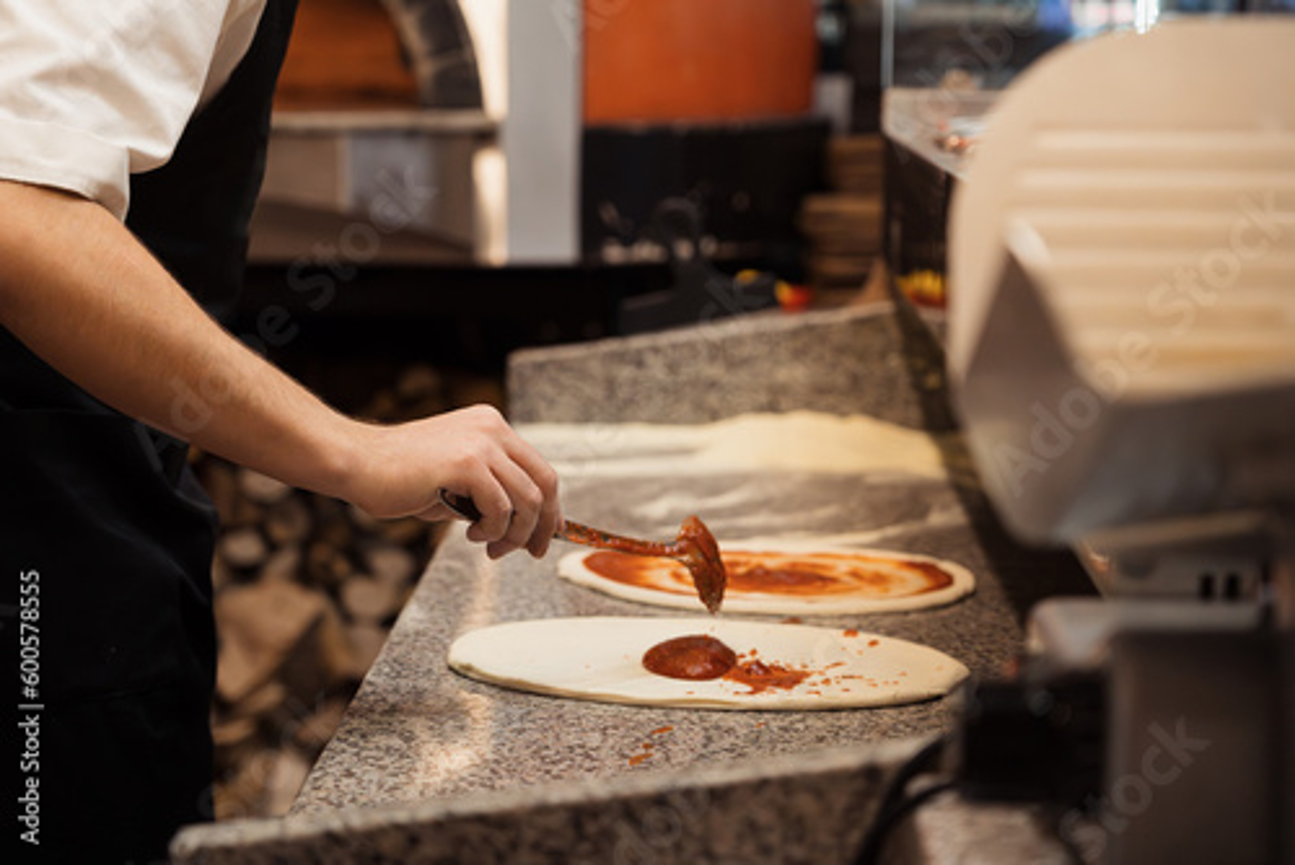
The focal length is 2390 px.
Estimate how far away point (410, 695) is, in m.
1.440
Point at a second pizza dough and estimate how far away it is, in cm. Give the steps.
Position in the image: (780, 578)
Endpoints: (558, 568), (972, 584)
Apparent size = √((972 − 558)² + (584 − 568)²) = 414 px
True size ≈ 29.2 cm
Distance from the camera = focal length × true size / apparent size = 2390 × 29.2 / 414 = 168.6 cm
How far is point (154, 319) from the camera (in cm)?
128.3
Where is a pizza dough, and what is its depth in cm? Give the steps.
Position in the image: (770, 643)
Endpoints: (449, 653), (962, 674)
Apparent size = √((962 − 449)² + (674 − 653)²) = 513 px
True size ≈ 31.9 cm
Distance from the camera = focal length × true size / apparent size = 2390 × 31.9 / 513 = 148.6 cm
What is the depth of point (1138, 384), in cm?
98.7
